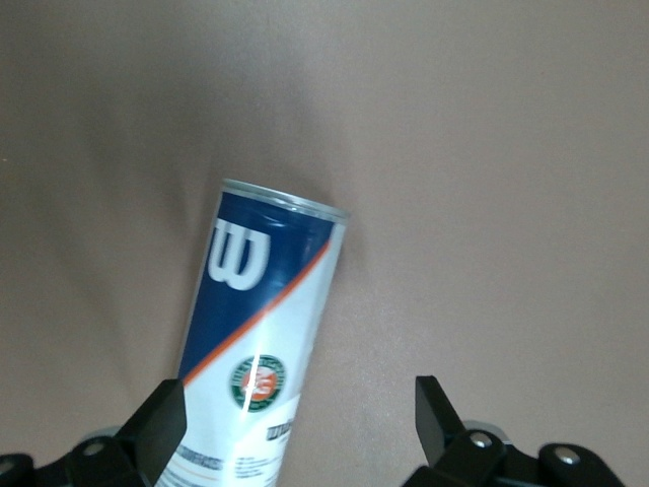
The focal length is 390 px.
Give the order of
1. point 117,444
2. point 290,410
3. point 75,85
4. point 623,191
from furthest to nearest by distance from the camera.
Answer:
point 623,191
point 75,85
point 290,410
point 117,444

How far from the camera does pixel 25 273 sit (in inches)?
10.04

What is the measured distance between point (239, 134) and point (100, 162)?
92 millimetres

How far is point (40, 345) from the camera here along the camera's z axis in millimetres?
259

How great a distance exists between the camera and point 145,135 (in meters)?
0.253

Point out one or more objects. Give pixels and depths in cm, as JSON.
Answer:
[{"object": "can", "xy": [265, 335], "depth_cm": 18.8}]

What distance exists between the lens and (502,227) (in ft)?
0.901

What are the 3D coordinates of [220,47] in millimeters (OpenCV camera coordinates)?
(-69, -128, 252)

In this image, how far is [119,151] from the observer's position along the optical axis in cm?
25.3

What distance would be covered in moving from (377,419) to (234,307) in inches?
6.01

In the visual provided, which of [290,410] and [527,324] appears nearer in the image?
[290,410]

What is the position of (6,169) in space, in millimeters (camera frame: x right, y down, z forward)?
(-206, -48, 250)

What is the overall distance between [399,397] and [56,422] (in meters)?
0.235

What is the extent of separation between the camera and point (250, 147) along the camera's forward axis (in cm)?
25.7

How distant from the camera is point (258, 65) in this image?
25.4cm

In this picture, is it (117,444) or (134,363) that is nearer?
(117,444)

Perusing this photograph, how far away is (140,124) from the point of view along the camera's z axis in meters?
0.253

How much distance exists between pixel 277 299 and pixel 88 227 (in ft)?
0.506
